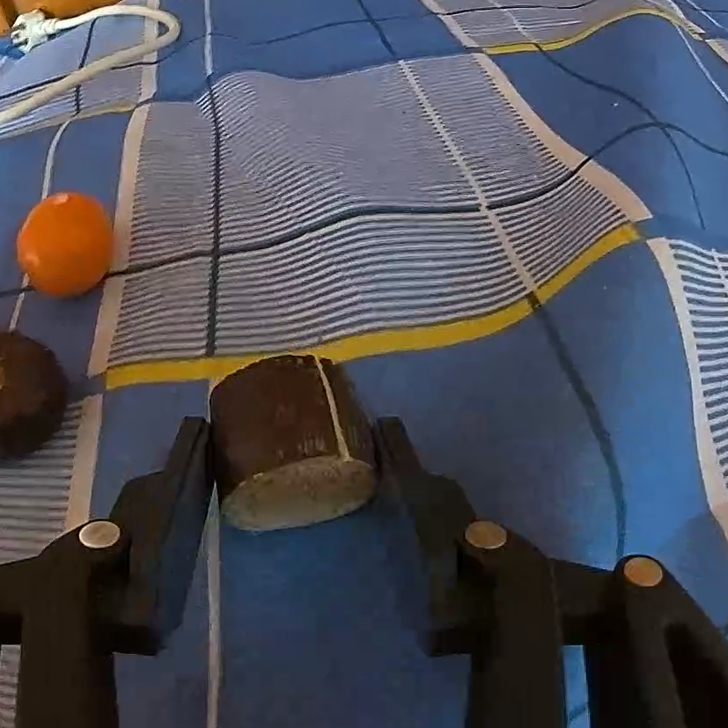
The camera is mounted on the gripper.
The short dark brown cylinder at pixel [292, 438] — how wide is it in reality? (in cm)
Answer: My estimate is 3.3 cm.
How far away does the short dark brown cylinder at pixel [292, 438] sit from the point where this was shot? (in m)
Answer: 0.103 m or so.
